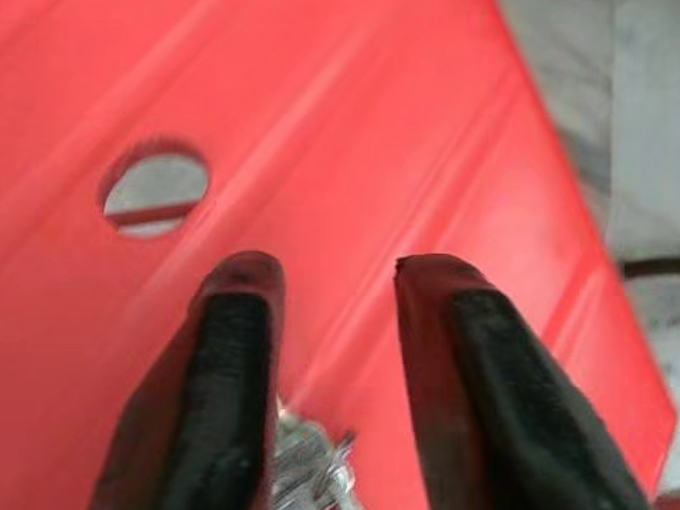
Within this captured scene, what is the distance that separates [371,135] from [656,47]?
82.3 centimetres

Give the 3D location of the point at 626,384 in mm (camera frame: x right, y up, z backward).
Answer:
(75, -34, -154)

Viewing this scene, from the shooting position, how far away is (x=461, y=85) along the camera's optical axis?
181 mm

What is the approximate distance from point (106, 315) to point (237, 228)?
0.128ft

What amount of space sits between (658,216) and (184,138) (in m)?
0.676

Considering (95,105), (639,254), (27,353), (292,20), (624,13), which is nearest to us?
(27,353)

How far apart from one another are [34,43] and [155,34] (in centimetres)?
3.4

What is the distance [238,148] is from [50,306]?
64 mm

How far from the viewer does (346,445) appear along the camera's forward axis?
128 millimetres

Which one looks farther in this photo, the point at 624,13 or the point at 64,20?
the point at 624,13

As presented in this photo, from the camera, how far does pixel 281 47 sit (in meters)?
0.175

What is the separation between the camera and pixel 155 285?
0.139 m

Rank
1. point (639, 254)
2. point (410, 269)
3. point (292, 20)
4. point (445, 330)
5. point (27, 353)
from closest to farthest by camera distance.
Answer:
point (445, 330) < point (410, 269) < point (27, 353) < point (292, 20) < point (639, 254)

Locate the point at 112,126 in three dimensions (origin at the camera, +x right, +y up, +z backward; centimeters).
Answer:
(-6.3, 3.5, -15.5)

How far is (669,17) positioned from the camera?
848 mm

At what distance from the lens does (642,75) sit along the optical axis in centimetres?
79.8

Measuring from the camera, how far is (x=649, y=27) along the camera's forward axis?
0.836 metres

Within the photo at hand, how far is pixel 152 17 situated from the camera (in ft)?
0.561

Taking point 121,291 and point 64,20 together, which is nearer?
point 121,291

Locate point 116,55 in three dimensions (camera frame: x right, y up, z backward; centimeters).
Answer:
(-6.5, 5.8, -16.4)

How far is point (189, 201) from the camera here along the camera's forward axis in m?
0.150

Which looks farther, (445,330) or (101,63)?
(101,63)

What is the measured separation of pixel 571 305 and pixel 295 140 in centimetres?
8.9
